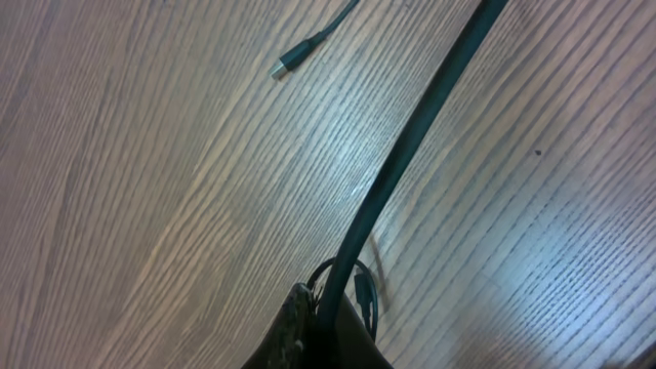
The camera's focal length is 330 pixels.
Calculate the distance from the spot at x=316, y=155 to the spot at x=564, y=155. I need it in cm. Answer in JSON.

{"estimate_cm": 17.5}

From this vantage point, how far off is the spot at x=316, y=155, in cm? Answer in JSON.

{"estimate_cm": 26.7}

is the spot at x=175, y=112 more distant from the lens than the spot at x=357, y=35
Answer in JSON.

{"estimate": true}

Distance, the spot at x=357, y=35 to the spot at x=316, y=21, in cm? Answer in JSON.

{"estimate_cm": 3.4}

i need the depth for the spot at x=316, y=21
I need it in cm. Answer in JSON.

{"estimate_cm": 25.3}

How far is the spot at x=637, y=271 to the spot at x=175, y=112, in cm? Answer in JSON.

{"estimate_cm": 37.1}

